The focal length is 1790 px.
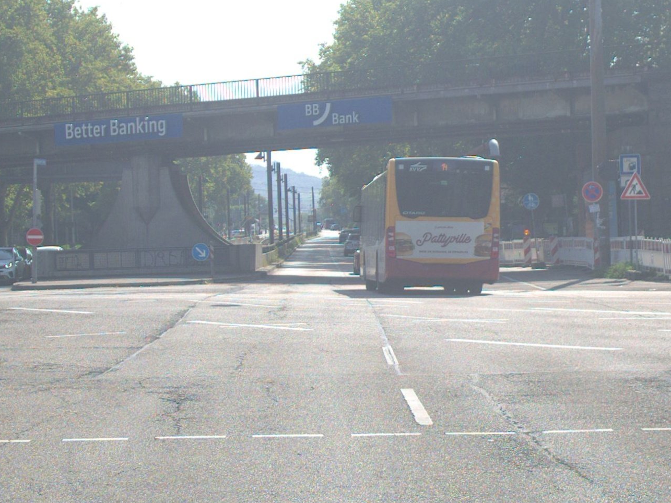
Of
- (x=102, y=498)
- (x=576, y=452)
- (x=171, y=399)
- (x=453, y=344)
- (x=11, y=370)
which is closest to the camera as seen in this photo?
(x=102, y=498)

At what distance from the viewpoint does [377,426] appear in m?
13.9

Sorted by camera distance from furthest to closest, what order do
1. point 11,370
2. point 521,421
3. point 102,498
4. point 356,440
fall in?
point 11,370 → point 521,421 → point 356,440 → point 102,498

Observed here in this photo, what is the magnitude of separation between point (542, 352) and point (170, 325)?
7.44 meters

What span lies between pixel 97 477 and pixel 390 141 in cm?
6332

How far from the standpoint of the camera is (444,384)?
17.7 metres

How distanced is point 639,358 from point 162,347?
6.22 metres

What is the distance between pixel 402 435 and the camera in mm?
13204

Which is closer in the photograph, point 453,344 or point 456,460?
point 456,460

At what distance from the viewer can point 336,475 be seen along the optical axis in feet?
36.4

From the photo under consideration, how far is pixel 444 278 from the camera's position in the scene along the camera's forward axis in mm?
39182

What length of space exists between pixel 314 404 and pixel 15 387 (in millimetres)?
3665

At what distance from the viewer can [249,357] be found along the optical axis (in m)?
21.2

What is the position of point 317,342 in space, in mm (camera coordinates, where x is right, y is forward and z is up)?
(-235, 23811, -1196)

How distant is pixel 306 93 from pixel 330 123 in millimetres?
2248

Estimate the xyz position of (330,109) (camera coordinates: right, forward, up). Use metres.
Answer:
(-0.19, 64.99, 5.12)

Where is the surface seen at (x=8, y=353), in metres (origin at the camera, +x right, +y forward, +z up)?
(-4.06, 22.19, -1.26)

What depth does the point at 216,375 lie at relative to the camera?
19.0 m

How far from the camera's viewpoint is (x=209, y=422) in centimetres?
1447

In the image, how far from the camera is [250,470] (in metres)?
11.4

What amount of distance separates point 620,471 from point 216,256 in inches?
1984

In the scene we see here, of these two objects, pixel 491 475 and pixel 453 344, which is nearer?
pixel 491 475

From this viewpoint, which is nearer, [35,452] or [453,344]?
[35,452]
